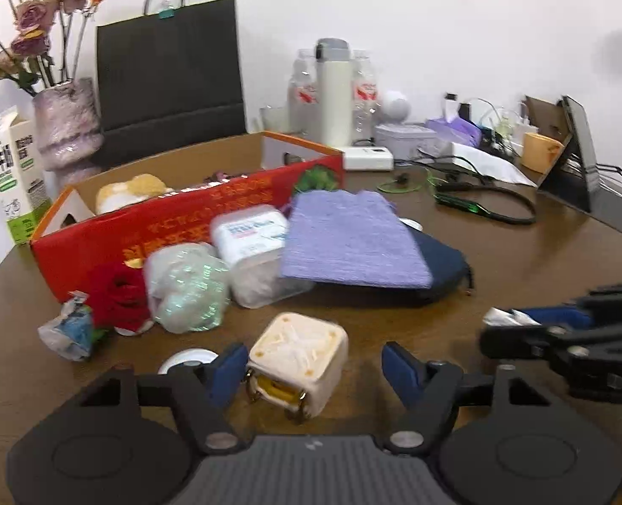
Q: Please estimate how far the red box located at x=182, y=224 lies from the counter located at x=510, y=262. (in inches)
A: roughly 12.3 in
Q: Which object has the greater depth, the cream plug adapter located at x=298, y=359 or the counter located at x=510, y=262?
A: the counter
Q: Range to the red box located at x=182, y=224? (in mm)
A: roughly 274 mm
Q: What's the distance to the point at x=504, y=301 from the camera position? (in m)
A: roughly 0.219 m
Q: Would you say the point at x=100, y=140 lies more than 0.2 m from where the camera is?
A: yes
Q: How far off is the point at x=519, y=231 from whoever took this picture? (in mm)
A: roughly 320 mm
